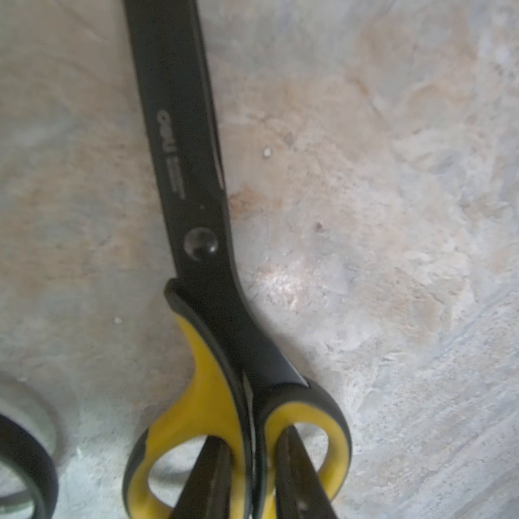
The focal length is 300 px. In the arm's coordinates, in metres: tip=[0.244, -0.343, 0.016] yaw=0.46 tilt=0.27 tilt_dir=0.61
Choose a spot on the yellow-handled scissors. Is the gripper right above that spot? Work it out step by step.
Yellow-handled scissors: at (237, 355)
Spot straight below the gripper: (259, 431)
Gap right in the picture ≈ -0.006 m
Gap up in the picture ≈ 0.031 m
Picture right, in the arm's axes = (cos(yaw), sin(yaw)) = (cos(0.46), sin(0.46)) = (0.896, 0.444)
Picture up, in the arm's axes = (-sin(yaw), cos(yaw)) = (-0.444, 0.896)
Move = gap right · picture right + gap up · picture up = -0.006 · (0.896, 0.444) + 0.031 · (-0.444, 0.896) = (-0.019, 0.025) m
Target = tip + move = (0.244, -0.343) + (-0.019, 0.025) = (0.225, -0.318) m
Distance to move = √((-0.019)² + 0.025²) = 0.031 m
Lined up (within 0.02 m)? 0.031 ≥ 0.02, so no
